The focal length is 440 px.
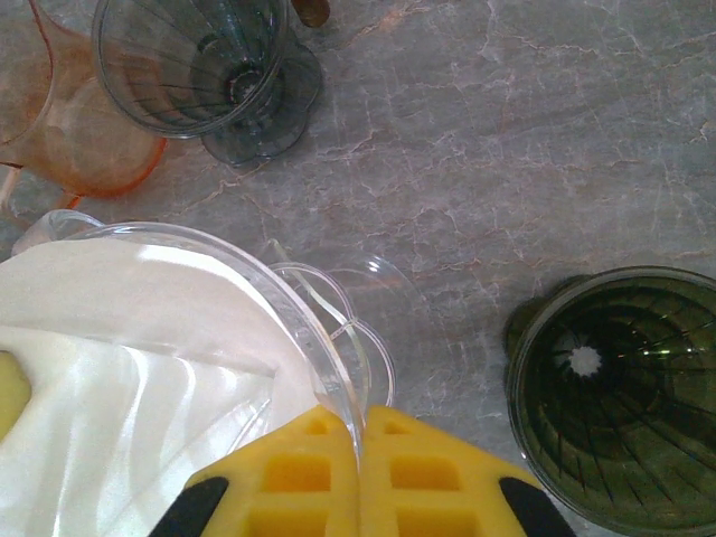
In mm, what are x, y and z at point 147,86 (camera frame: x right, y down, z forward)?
(-118, -98, 237)

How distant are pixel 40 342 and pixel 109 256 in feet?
0.108

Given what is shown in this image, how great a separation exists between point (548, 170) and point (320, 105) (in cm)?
14.7

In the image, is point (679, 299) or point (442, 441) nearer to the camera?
point (442, 441)

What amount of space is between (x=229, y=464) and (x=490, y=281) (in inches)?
8.57

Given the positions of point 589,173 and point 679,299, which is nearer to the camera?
point 679,299

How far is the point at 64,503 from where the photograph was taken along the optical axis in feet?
0.366

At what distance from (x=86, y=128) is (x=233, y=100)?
0.120 meters

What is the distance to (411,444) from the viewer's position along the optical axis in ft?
0.239

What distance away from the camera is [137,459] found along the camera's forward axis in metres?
0.119

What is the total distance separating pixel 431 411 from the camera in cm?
26.6

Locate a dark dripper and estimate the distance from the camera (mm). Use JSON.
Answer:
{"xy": [613, 386], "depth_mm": 240}

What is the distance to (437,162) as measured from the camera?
0.880 feet

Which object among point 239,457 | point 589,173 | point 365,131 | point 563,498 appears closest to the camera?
point 239,457

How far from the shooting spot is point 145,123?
0.710ft

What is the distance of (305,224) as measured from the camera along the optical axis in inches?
11.17

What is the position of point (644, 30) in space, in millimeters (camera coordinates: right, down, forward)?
(161, -134, 247)

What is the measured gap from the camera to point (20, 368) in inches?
4.12
